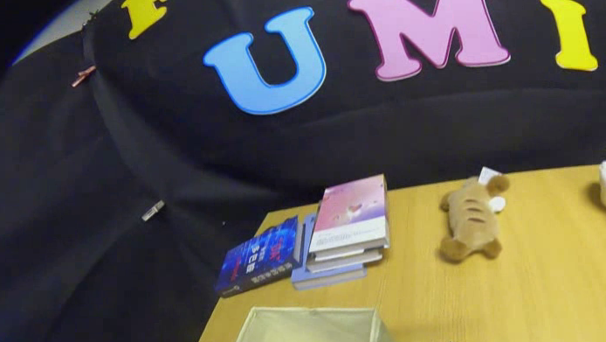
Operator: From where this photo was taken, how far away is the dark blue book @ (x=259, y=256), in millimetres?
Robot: 664 millimetres.
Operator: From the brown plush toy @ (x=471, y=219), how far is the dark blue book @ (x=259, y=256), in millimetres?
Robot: 489 millimetres.
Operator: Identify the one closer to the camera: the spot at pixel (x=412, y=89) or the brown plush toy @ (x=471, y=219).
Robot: The brown plush toy @ (x=471, y=219).
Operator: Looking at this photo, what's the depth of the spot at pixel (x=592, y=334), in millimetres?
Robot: 177 millimetres.
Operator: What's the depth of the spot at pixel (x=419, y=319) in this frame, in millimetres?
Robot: 377 millimetres.
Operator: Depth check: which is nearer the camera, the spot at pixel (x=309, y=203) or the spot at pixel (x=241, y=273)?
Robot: The spot at pixel (x=241, y=273).
